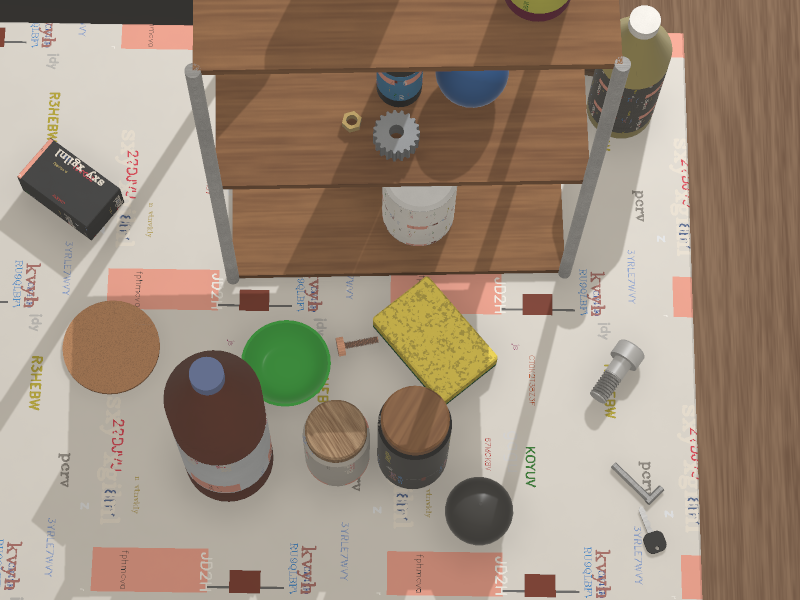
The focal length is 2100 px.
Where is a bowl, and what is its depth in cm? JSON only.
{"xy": [288, 362], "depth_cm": 211.8}
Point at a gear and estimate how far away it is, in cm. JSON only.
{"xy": [392, 127], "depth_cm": 190.0}
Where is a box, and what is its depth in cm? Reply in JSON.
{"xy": [71, 189], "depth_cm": 213.2}
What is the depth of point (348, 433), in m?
1.989
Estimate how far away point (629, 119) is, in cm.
215.3
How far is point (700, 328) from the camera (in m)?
2.959
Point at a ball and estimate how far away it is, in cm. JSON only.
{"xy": [479, 511], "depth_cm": 201.1}
